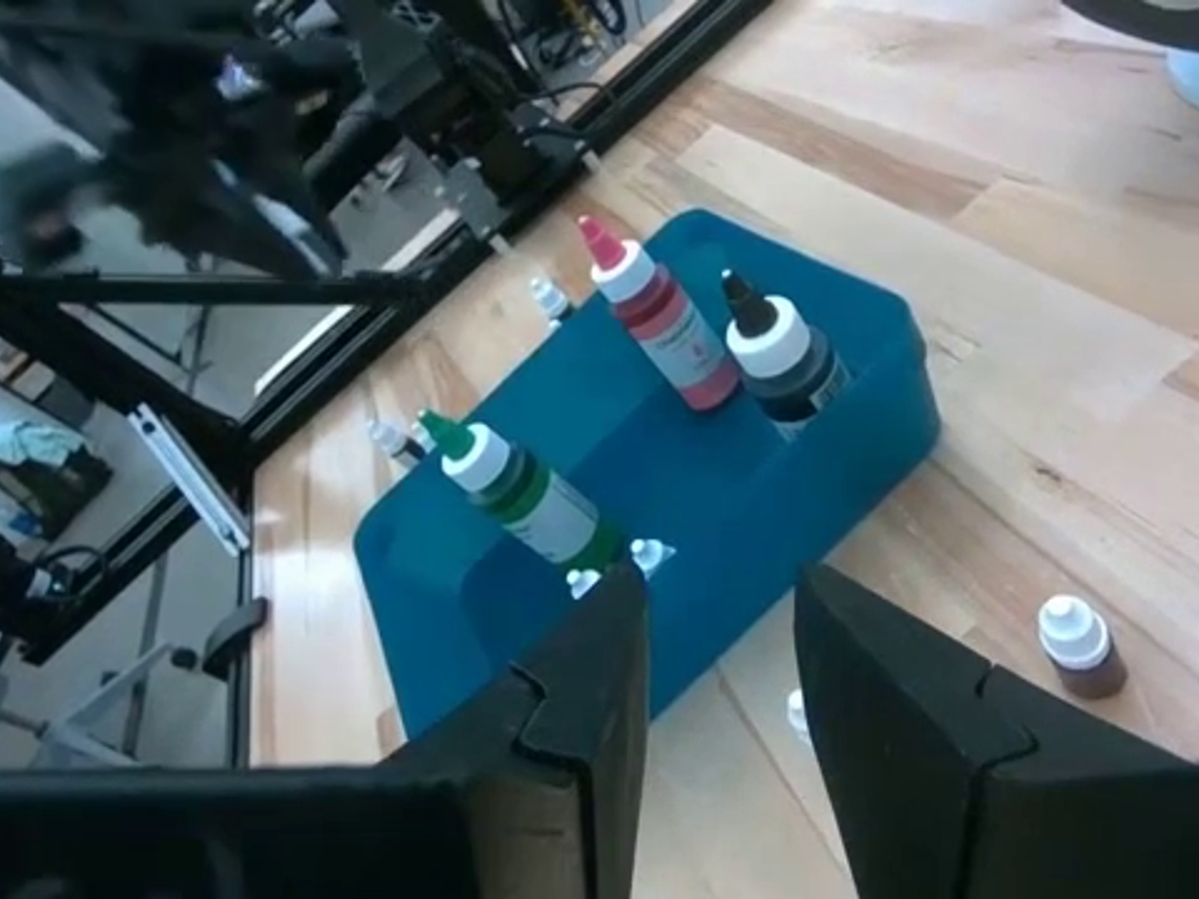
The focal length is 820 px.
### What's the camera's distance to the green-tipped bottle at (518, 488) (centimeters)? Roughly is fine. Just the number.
36

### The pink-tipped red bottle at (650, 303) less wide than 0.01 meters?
No.

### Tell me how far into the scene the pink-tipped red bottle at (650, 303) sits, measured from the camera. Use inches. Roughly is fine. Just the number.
15

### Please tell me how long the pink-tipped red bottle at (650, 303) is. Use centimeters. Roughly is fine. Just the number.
12

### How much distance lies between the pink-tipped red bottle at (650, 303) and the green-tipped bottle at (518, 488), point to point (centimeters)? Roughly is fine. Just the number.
11

